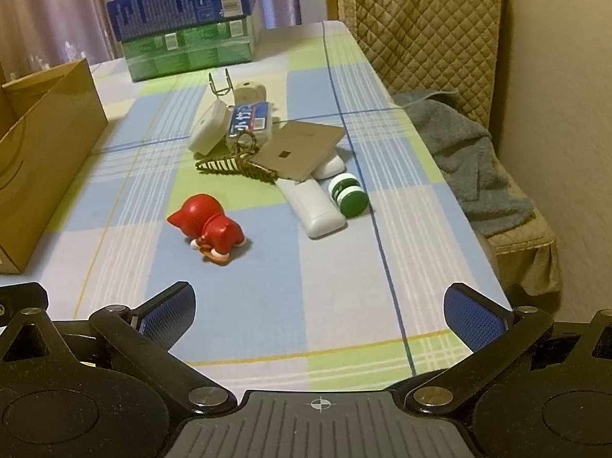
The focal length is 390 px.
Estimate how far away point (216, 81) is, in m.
0.672
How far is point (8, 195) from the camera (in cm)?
33.2
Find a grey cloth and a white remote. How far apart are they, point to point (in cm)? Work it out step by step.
Grey cloth: at (456, 141), depth ~ 82.4 cm
White remote: at (311, 203), depth ~ 37.6 cm
Gap across the image ~ 34.1 cm
Depth gap = 82.4 - 37.6 = 44.8 cm
Straight-line distance = sqrt(gap across the image**2 + depth gap**2) = sqrt(34.1**2 + 44.8**2) = 56.3 cm
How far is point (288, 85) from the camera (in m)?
0.624
